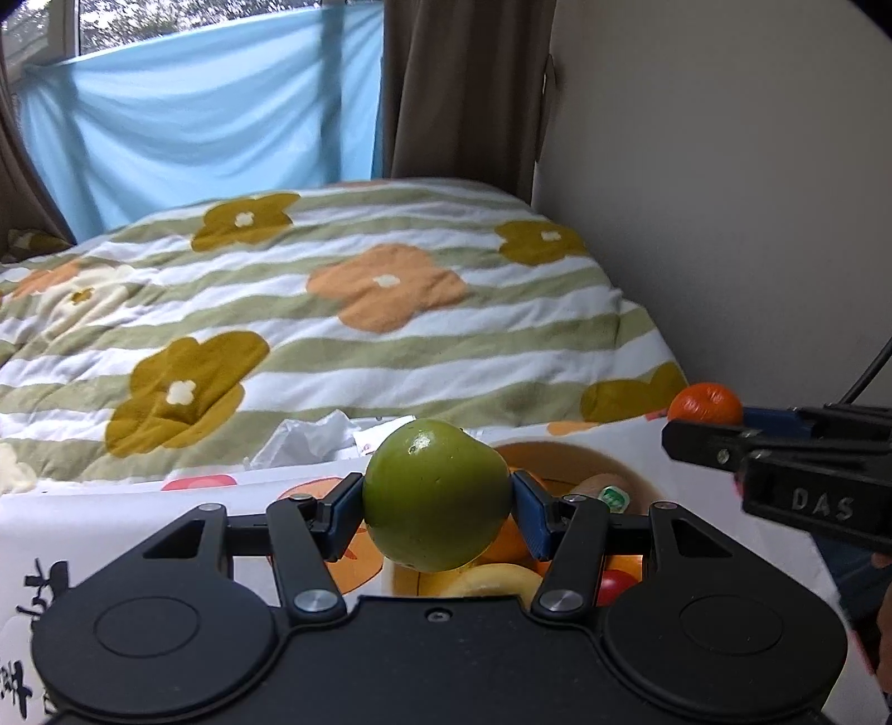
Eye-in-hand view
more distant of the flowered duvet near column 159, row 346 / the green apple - The flowered duvet.
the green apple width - 4.8 cm.
